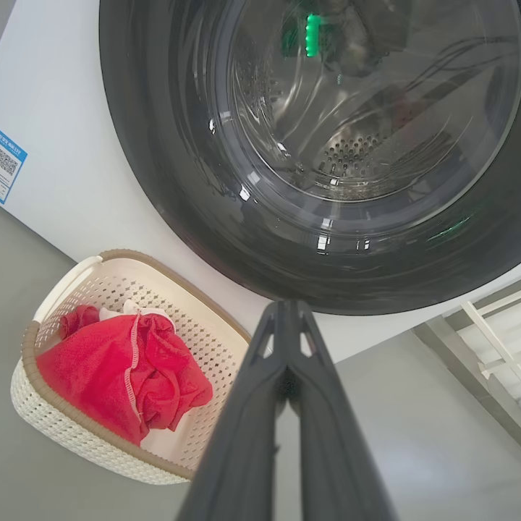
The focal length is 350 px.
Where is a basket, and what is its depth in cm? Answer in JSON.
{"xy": [120, 276], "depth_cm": 50.0}
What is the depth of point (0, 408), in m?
0.407
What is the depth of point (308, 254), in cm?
44.0
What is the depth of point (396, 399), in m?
1.183
